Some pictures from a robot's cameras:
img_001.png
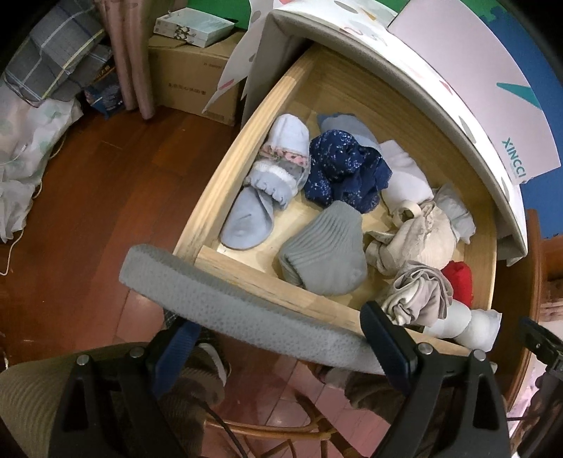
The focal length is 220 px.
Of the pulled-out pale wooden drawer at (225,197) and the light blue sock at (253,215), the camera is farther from the light blue sock.
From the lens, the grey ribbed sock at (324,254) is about 17.3cm away.
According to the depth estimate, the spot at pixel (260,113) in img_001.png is 14.4cm from the camera.
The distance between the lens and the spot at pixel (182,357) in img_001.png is 7.9cm.
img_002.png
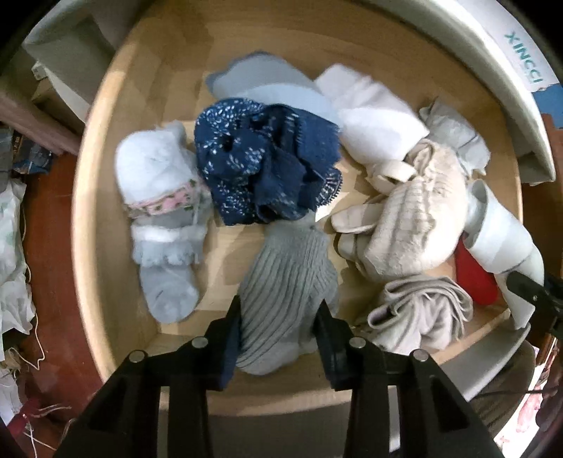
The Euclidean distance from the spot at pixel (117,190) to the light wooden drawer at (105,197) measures 1.2cm.
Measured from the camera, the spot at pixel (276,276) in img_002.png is 10.9cm away.
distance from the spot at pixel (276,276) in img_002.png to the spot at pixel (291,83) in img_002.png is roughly 11.2cm
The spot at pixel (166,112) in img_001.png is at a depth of 52.0cm.
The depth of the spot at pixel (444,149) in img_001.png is 24.8cm.
